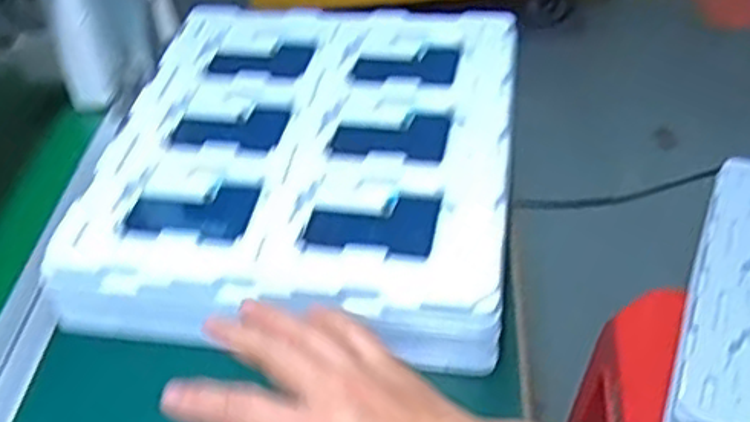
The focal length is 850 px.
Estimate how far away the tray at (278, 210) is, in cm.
62.6
